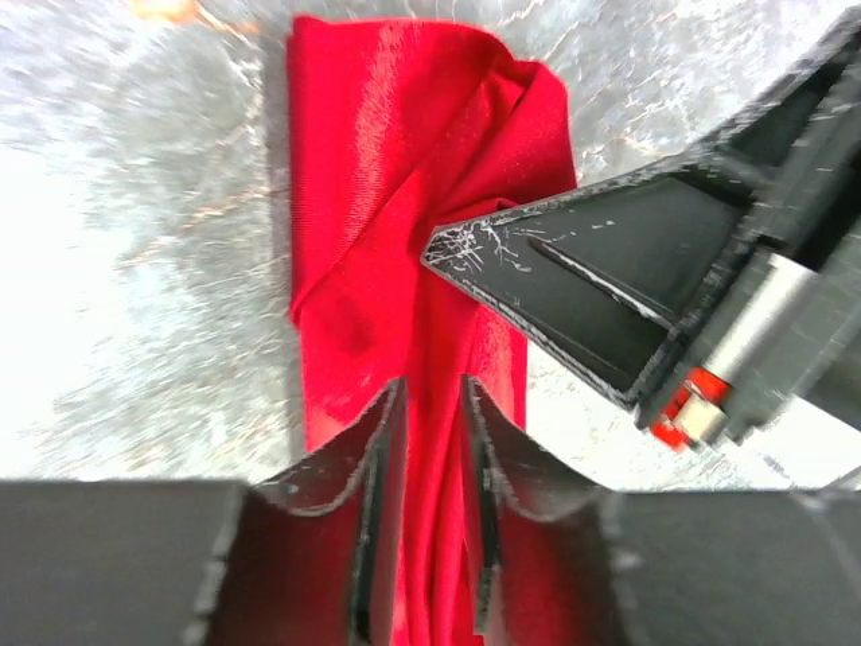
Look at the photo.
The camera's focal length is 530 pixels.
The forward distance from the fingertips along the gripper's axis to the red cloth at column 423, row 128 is 0.076 m.
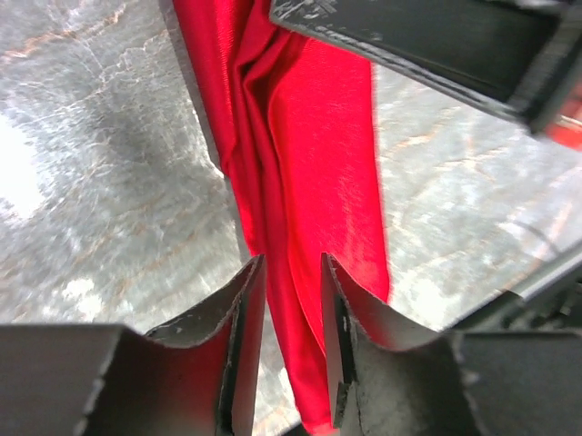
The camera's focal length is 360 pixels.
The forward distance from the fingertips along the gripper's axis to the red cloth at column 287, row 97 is 0.062 m.
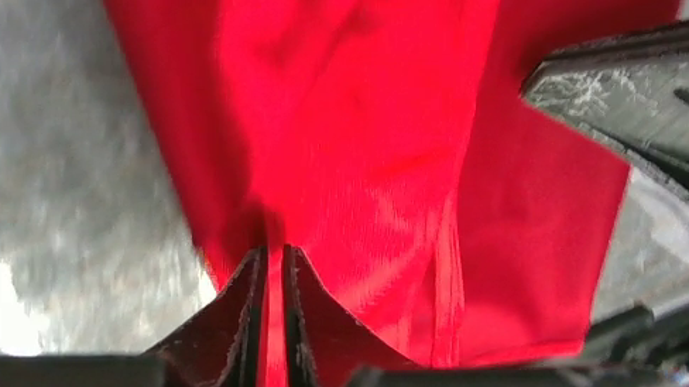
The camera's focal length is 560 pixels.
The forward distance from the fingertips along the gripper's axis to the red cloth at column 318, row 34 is 0.023 m.
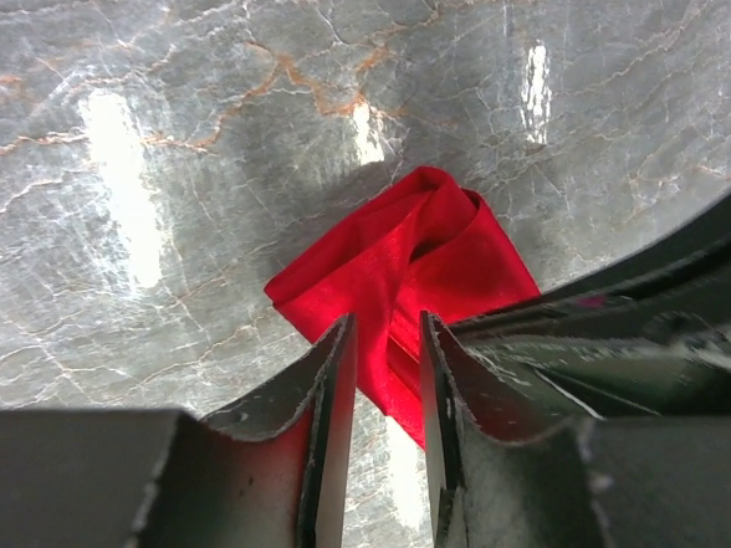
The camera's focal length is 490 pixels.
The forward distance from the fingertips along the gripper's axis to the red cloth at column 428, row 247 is 0.034 m.
